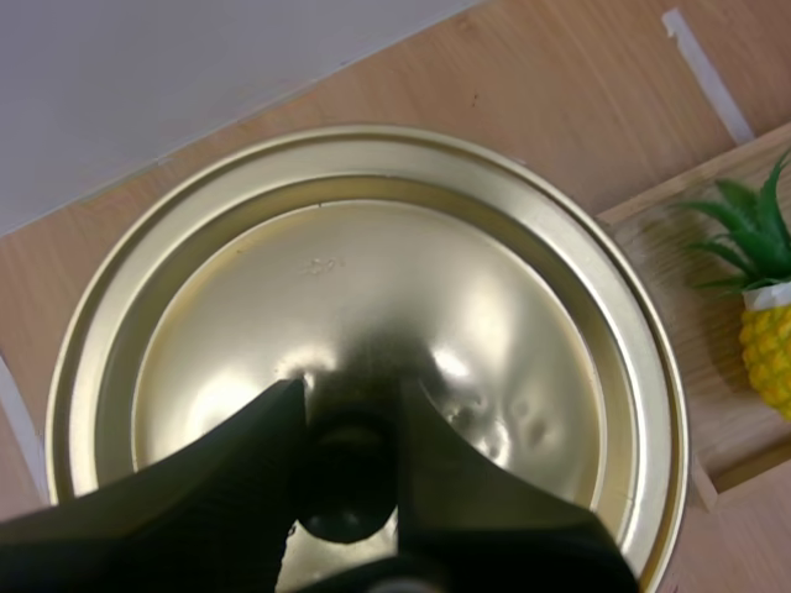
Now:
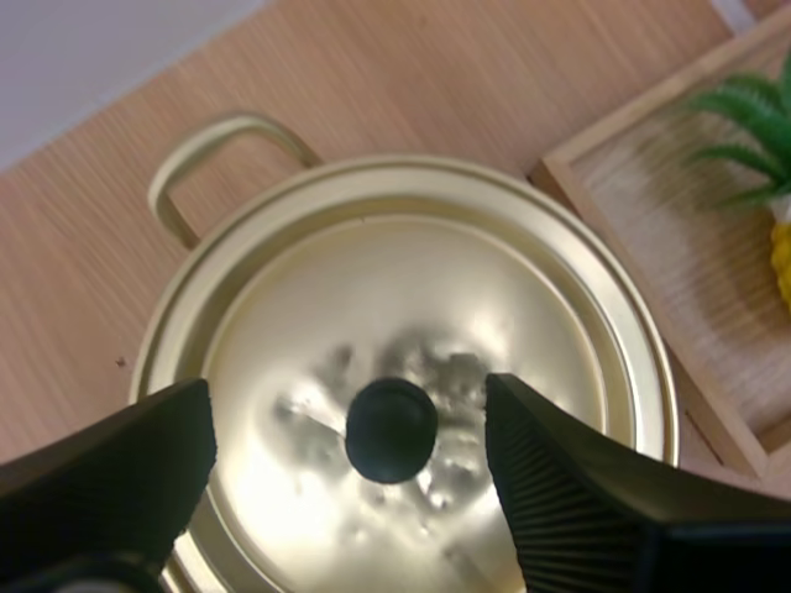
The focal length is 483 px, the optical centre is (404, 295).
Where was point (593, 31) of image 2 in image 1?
[618, 124]
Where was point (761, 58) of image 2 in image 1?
[752, 167]
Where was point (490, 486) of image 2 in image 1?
hidden
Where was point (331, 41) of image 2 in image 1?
[398, 105]
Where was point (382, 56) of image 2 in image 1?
[439, 123]
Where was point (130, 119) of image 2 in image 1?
[221, 150]
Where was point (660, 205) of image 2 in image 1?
[656, 278]
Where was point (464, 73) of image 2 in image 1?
[506, 146]
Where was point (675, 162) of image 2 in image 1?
[672, 244]
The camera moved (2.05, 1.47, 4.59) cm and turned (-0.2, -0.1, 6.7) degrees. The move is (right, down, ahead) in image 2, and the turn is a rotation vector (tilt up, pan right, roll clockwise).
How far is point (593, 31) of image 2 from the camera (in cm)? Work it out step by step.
Same point in image 1: (618, 124)
Lens distortion: small
Without the rotation = (618, 124) rotated by (0.2, 0.1, -6.7) degrees = (598, 98)
Disparity in y = 98 - 31 = 67 px
Pixels from centre = 98 - 295 = -197 px
Depth = (focal length · move down - pixels from centre · move ahead) / disparity = (483 · 1.47 - (-197) · 4.59) / 67 = (710.01 - (-904.23)) / 67 = 1614.24 / 67 = 24.1 cm
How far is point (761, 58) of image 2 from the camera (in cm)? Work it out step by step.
Same point in image 1: (752, 167)
Lens distortion: small
Without the rotation = (752, 167) rotated by (0.2, 0.1, -6.7) degrees = (736, 125)
Disparity in y = 125 - 58 = 67 px
Pixels from centre = 125 - 295 = -170 px
Depth = (focal length · move down - pixels from centre · move ahead) / disparity = (483 · 1.47 - (-170) · 4.59) / 67 = (710.01 - (-780.3)) / 67 = 1490.31 / 67 = 22.2 cm
